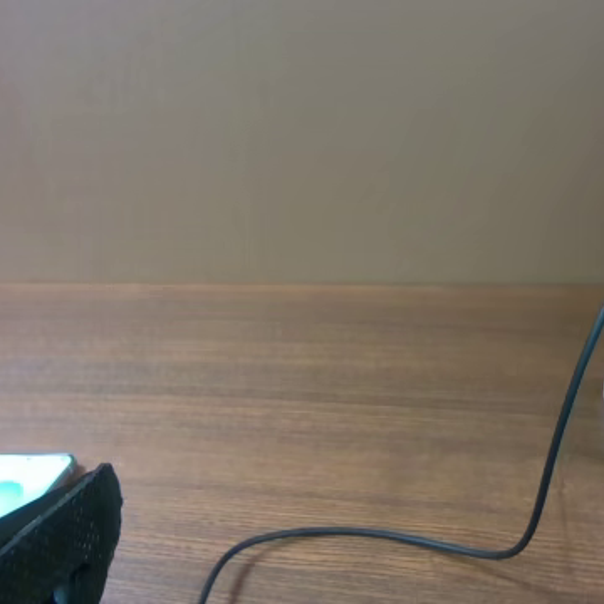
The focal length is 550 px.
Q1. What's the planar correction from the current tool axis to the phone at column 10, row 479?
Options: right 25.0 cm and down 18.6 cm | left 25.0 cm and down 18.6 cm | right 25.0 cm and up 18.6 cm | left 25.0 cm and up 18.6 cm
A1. left 25.0 cm and down 18.6 cm

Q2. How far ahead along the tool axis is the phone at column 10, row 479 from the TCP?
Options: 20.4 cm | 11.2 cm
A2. 20.4 cm

